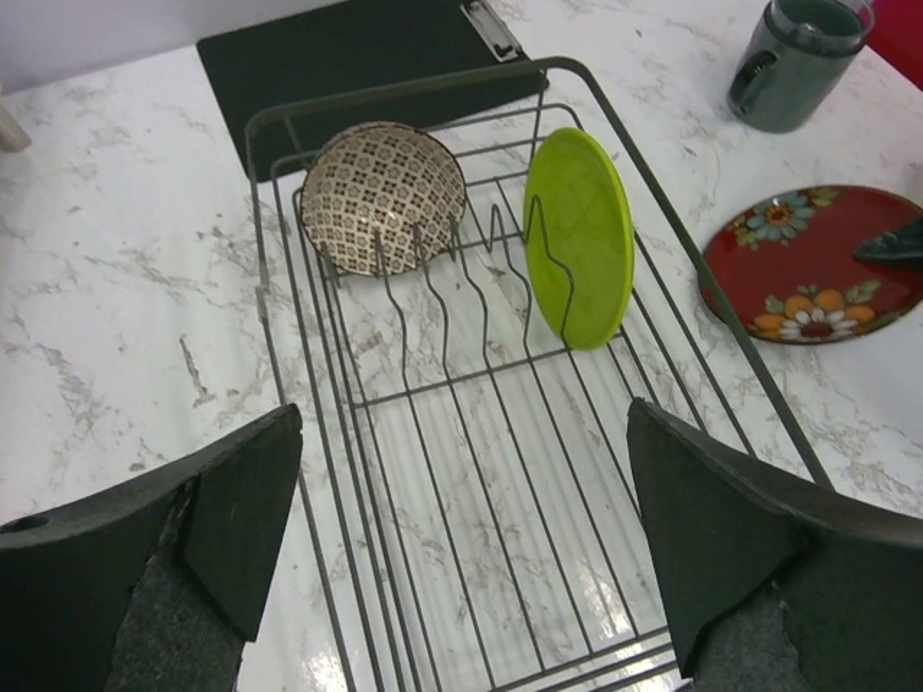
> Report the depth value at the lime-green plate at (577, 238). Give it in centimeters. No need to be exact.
Approximately 38 centimeters.
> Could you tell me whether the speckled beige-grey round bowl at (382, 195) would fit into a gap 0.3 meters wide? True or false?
True.
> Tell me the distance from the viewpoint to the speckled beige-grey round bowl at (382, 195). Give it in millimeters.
Approximately 440 millimeters.
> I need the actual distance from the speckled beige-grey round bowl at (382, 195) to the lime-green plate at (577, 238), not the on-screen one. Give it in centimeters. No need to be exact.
Approximately 16 centimeters.
